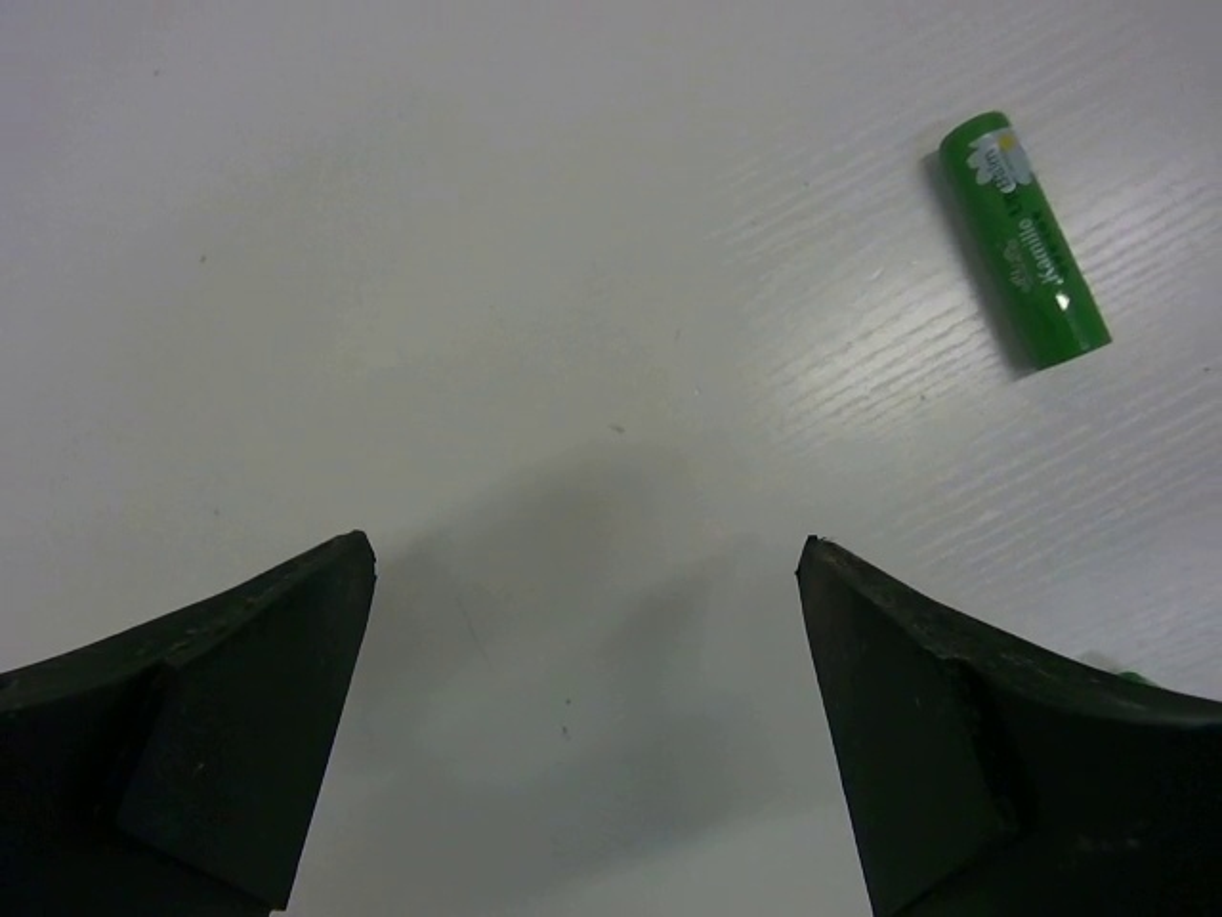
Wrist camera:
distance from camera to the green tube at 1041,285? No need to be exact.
Approximately 7 in.
